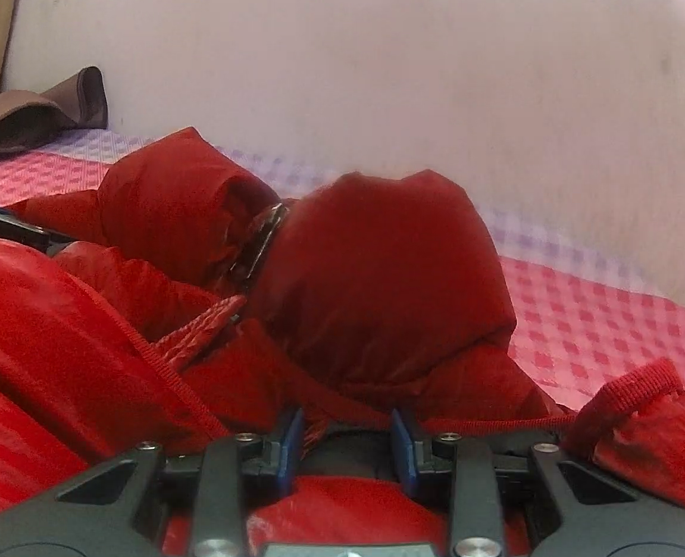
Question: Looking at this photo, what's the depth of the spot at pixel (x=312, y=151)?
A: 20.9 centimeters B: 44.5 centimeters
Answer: B

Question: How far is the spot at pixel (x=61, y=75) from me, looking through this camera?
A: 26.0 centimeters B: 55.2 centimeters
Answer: B

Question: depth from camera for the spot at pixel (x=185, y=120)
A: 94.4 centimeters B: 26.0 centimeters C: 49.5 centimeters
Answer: C

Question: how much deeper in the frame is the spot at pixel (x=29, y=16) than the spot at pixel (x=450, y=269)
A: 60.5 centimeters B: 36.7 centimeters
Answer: B

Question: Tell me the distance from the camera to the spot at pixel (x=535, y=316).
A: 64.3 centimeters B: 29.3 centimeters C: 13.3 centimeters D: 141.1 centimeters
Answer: B

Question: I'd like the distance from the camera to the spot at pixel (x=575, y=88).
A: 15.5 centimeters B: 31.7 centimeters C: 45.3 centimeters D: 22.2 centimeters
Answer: B

